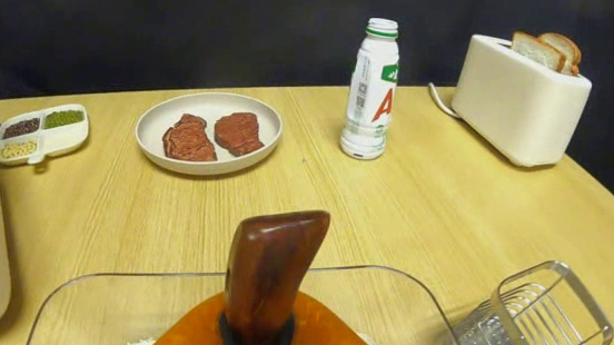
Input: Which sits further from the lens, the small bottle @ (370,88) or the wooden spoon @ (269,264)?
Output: the small bottle
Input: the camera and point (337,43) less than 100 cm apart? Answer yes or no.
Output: yes
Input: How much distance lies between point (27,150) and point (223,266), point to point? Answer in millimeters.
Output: 352 mm
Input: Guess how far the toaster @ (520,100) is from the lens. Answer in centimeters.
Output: 42.5 cm
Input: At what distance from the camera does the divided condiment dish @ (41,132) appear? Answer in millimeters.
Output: 420 mm
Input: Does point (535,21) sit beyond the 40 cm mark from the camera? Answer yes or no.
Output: yes
